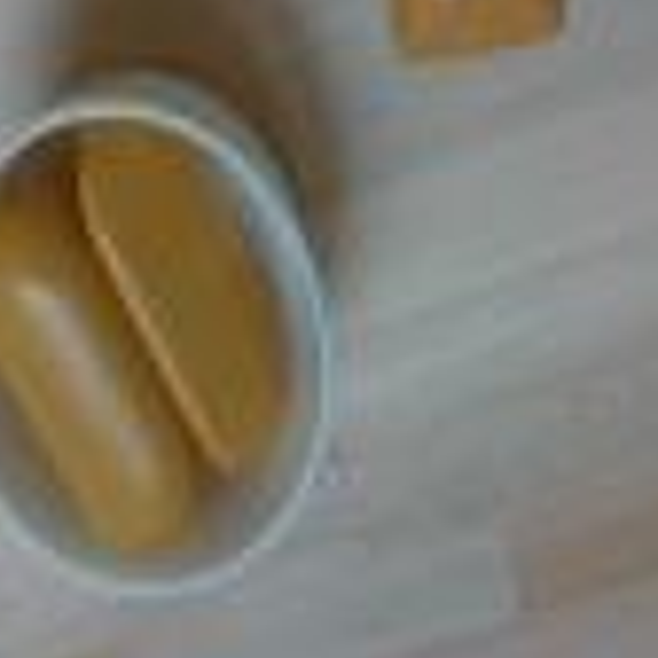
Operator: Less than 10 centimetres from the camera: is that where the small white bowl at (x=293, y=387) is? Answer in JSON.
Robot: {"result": false}
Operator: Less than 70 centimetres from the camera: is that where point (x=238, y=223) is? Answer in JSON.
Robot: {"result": true}
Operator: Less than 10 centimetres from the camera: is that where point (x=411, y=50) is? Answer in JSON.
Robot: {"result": false}
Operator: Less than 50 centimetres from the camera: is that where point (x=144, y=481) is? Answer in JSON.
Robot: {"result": true}
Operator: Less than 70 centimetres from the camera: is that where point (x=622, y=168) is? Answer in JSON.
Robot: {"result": true}
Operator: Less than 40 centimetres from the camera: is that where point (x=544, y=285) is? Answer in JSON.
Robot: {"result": true}
